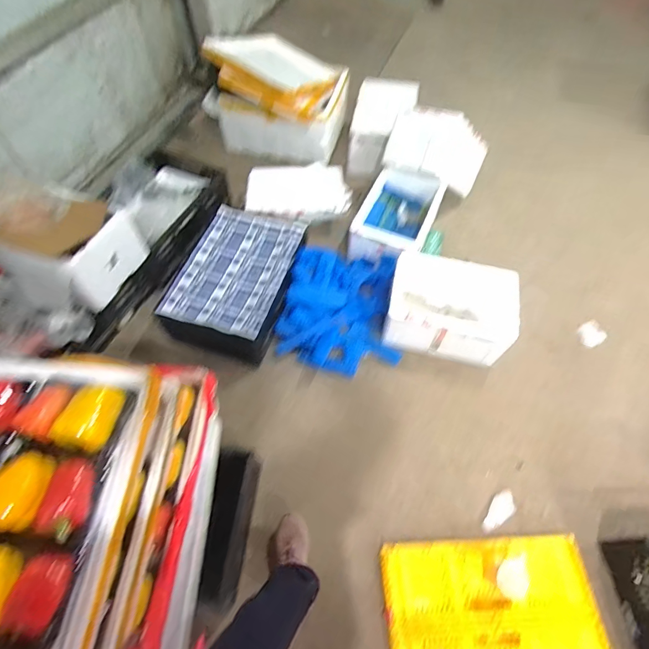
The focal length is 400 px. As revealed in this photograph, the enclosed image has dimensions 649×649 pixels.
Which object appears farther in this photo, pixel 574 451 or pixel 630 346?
pixel 630 346

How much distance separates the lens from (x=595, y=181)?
2047 mm

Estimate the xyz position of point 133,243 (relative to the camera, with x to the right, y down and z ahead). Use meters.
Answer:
(-0.636, -0.270, 1.303)

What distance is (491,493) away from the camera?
1.315m

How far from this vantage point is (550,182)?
81.57 inches

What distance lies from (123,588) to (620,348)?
174.9cm

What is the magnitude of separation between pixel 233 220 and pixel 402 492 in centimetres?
117.9

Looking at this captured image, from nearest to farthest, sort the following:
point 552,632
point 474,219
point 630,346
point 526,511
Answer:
point 552,632 → point 526,511 → point 630,346 → point 474,219

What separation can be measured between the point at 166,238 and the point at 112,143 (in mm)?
861

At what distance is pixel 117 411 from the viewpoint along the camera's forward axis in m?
0.704

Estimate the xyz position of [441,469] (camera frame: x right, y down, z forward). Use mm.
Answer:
(386, 479, 1333)

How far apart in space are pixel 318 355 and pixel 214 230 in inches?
25.22

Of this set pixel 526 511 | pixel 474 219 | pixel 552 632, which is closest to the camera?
pixel 552 632

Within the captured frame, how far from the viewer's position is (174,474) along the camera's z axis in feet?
2.869

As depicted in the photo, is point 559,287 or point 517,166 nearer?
point 559,287

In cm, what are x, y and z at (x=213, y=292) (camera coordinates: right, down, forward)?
(-39.6, -11.4, 140.5)

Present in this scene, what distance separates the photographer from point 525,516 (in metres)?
1.292

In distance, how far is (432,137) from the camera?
156.9cm

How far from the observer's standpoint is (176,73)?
233.1 cm

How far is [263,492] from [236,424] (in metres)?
0.255

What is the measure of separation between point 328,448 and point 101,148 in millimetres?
1766

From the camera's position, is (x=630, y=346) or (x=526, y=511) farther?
(x=630, y=346)

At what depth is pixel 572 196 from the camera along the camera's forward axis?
2.007 meters
